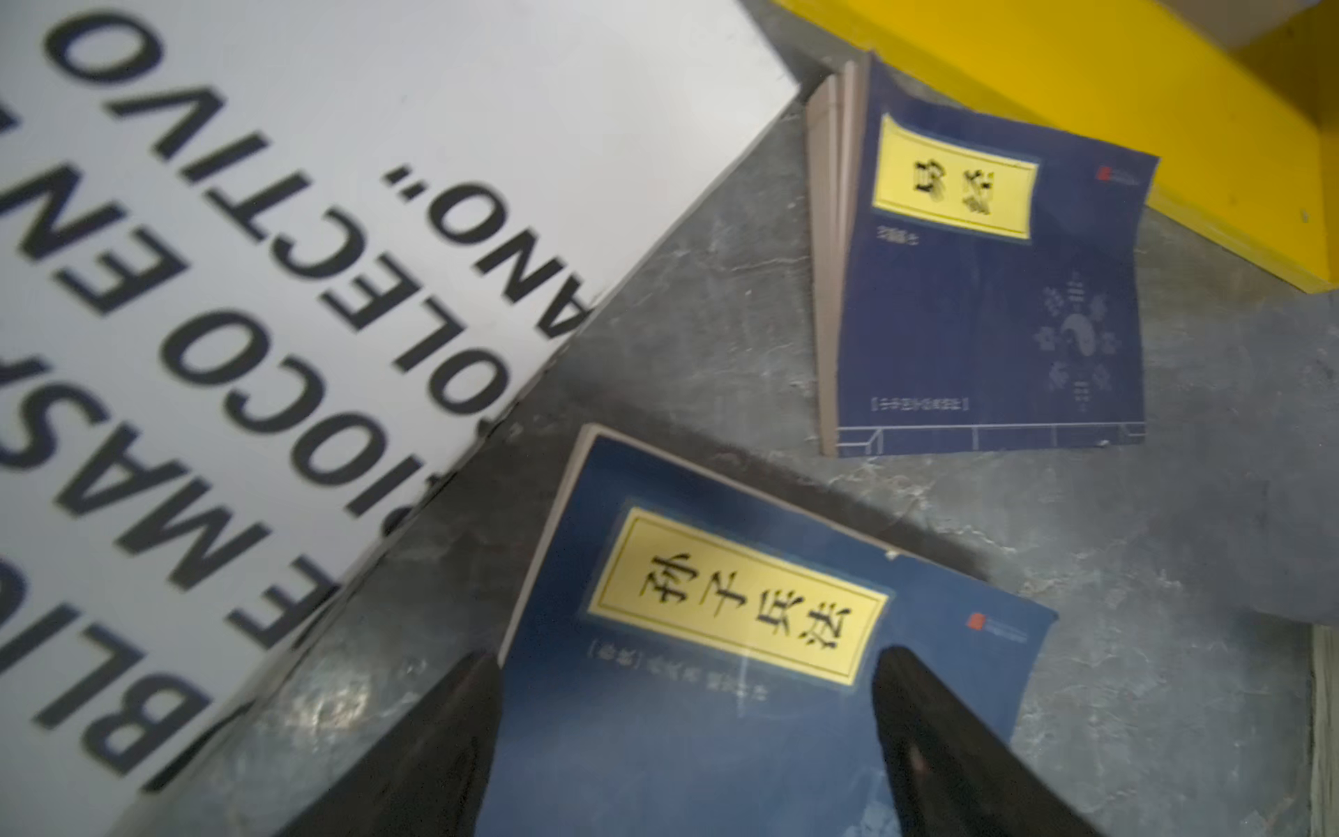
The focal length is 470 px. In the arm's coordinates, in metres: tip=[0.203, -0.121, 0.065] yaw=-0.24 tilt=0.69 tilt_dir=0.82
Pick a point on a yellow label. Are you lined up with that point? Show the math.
Yellow label: pixel (685, 585)
Spot straight below the gripper: (622, 628)
Offset right in the image ≈ 0.017 m
Offset up in the image ≈ 0.009 m
Image right, in the arm's axes = (cos(yaw), sin(yaw)) = (cos(-0.24), sin(-0.24)) = (0.971, -0.238)
Image up, in the arm's axes = (-sin(yaw), cos(yaw)) = (0.238, 0.971)
Move = offset right × image right + offset up × image up = 0.017 × (0.971, -0.238) + 0.009 × (0.238, 0.971) = (0.019, 0.005) m
Goal = tip + move = (0.203, -0.121) + (0.019, 0.005) = (0.222, -0.116) m
Distance to move = √(0.019² + 0.005²) = 0.01965 m
Lined up (within 0.02 m)? 0.01965 < 0.02, so yes
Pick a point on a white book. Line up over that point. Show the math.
White book: pixel (328, 204)
Spot straight below the gripper: (622, 628)
Offset right in the image ≈ -0.066 m
Offset up in the image ≈ 0.088 m
Image right, in the arm's axes = (cos(yaw), sin(yaw)) = (cos(-0.24), sin(-0.24)) = (0.971, -0.238)
Image up, in the arm's axes = (-sin(yaw), cos(yaw)) = (0.238, 0.971)
Move = offset right × image right + offset up × image up = -0.066 × (0.971, -0.238) + 0.088 × (0.238, 0.971) = (-0.043, 0.101) m
Goal = tip + move = (0.203, -0.121) + (-0.043, 0.101) = (0.160, -0.020) m
Distance to move = √((-0.043)² + 0.101²) = 0.110 m
Lined up before moving (within 0.02 m)? 0.110 ≥ 0.02, so no
